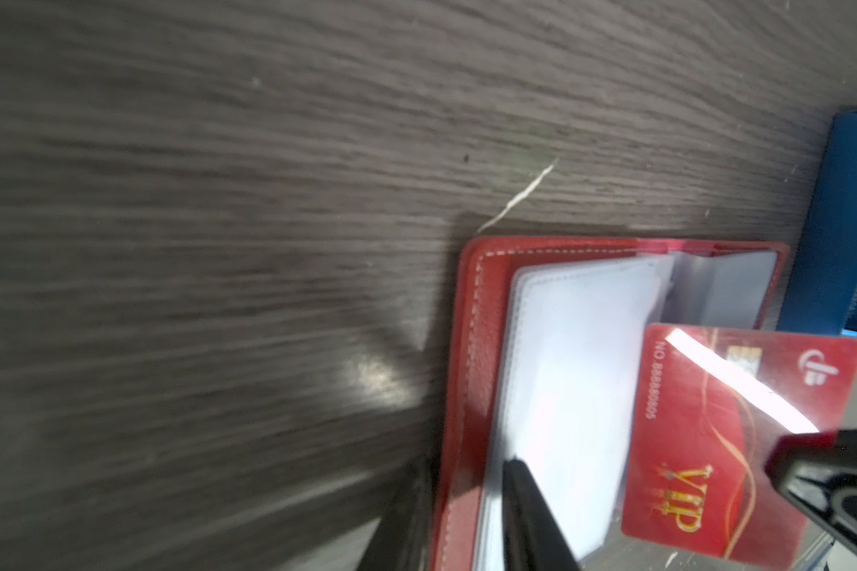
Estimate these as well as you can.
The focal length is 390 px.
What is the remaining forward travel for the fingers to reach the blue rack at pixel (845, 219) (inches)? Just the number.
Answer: 3.8
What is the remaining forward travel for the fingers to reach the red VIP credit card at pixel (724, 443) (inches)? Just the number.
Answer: 0.8
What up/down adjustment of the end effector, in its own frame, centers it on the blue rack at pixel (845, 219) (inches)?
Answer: up: 1.1
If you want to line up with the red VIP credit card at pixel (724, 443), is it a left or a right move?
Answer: right
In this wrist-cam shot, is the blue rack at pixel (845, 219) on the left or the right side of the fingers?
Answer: right
